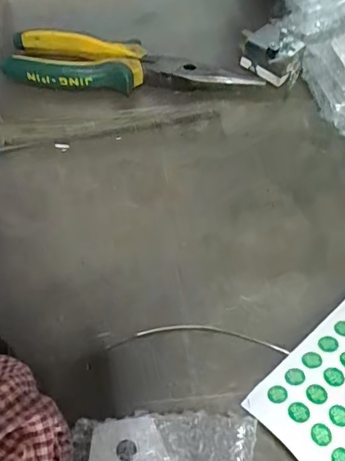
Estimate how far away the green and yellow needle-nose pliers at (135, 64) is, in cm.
34.9
